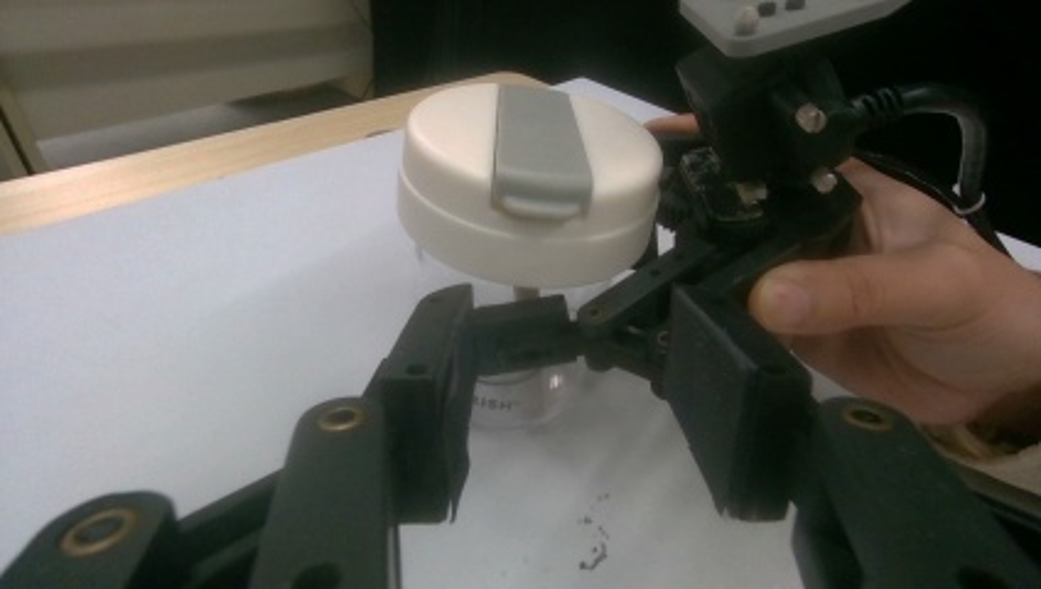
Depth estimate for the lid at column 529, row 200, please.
Close to 0.134m.
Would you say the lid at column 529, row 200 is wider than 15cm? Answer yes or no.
No.
